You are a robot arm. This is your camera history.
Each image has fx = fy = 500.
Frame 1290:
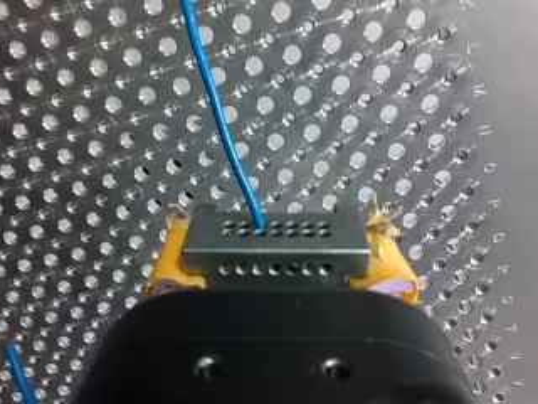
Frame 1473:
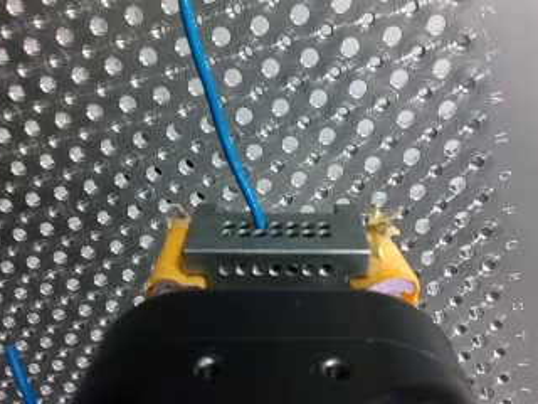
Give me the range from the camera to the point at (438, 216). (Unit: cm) 26.8
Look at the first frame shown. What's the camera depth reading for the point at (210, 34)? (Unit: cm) 25.1
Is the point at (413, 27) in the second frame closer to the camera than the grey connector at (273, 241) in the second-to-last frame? nope
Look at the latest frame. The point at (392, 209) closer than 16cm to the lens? nope
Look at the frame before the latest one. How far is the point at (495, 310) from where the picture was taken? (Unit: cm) 28.7
